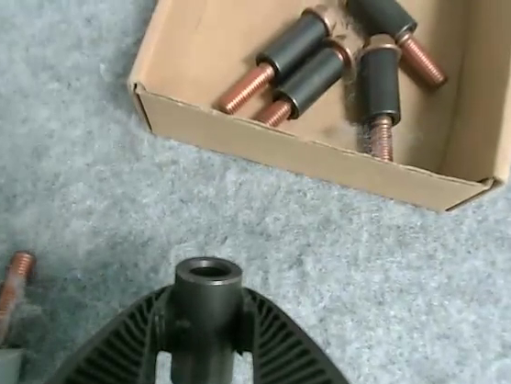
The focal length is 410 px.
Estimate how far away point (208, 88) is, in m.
0.208
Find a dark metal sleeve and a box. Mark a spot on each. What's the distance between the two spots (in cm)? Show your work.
Dark metal sleeve: at (379, 16), depth ≈ 20.4 cm
Box: at (200, 43), depth ≈ 21.6 cm
Difference across the image ≈ 8.9 cm
Depth difference = 21.6 - 20.4 = 1.2 cm
Distance = √(difference across the image² + depth difference²) = √(8.9² + 1.2²) = 9.0 cm
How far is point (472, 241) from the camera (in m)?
0.189
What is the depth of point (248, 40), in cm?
21.7
